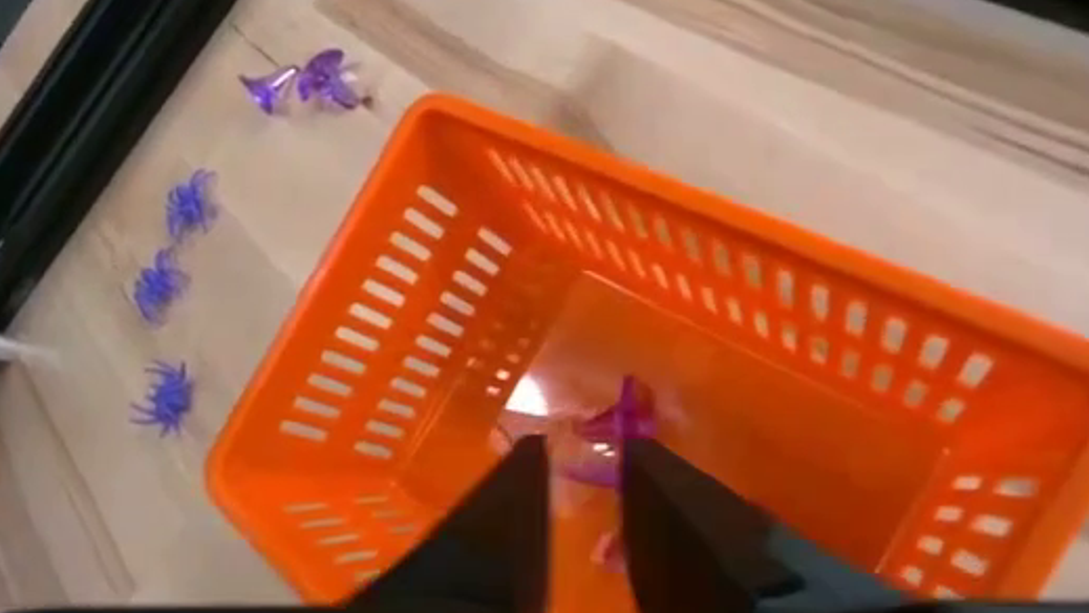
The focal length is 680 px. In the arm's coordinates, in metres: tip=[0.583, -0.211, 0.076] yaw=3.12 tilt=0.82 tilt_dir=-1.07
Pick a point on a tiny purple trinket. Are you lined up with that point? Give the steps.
Tiny purple trinket: at (162, 282)
Where the gripper would land if lowered vertically: (704, 502)
Offset right in the image ≈ -0.218 m
Offset up in the image ≈ 0.098 m
Image right, in the arm's axes = (cos(yaw), sin(yaw)) = (cos(3.12), sin(3.12)) = (-1.000, 0.022)
Image up, in the arm's axes = (-sin(yaw), cos(yaw)) = (-0.022, -1.000)
Move = offset right × image right + offset up × image up = -0.218 × (-1.000, 0.022) + 0.098 × (-0.022, -1.000) = (0.216, -0.103) m
New position = tip + move = (0.583, -0.211) + (0.216, -0.103) = (0.799, -0.314) m
Distance to move = √(0.216² + (-0.103)²) = 0.239 m
Lined up (within 0.02 m)? 0.239 ≥ 0.02, so no
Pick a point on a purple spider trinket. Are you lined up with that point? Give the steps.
Purple spider trinket: at (166, 408)
Where the gripper would land if lowered vertically: (704, 502)
Offset right in the image ≈ -0.205 m
Offset up in the image ≈ 0.044 m
Image right, in the arm's axes = (cos(yaw), sin(yaw)) = (cos(3.12), sin(3.12)) = (-1.000, 0.022)
Image up, in the arm's axes = (-sin(yaw), cos(yaw)) = (-0.022, -1.000)
Move = offset right × image right + offset up × image up = -0.205 × (-1.000, 0.022) + 0.044 × (-0.022, -1.000) = (0.204, -0.049) m
New position = tip + move = (0.583, -0.211) + (0.204, -0.049) = (0.787, -0.260) m
Distance to move = √(0.204² + (-0.049)²) = 0.210 m
Lined up (within 0.02 m)? 0.210 ≥ 0.02, so no
